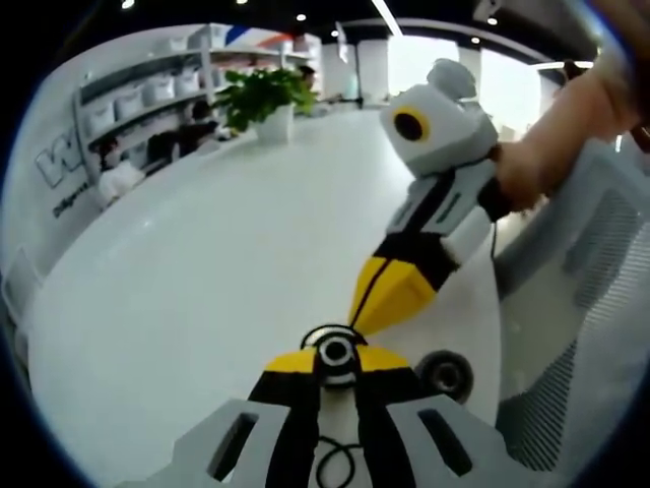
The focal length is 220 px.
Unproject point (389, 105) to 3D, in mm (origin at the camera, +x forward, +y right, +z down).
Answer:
(124, 41, -102)

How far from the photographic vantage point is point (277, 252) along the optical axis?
0.739ft

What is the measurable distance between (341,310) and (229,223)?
0.211 metres

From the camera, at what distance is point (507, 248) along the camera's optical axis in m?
0.180

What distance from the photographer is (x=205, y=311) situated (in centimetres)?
17.0

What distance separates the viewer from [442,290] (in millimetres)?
171

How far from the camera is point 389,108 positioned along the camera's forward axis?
0.124 meters

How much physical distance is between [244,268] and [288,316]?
0.079 metres

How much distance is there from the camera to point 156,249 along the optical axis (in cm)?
25.3

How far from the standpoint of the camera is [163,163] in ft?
4.605

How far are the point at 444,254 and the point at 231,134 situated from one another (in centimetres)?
115.8

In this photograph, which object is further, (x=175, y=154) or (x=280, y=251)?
(x=175, y=154)

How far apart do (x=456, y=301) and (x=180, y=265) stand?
0.303 metres

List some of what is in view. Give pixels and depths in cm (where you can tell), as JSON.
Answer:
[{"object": "small metal wheel", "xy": [334, 352], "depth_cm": 12.0}, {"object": "black rubber ring", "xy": [330, 330]}]

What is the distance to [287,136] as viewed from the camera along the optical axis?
671mm

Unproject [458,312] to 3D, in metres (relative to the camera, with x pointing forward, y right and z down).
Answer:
(0.152, 0.106, 0.052)

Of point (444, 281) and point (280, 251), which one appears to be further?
point (280, 251)

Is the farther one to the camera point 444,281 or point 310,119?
point 310,119
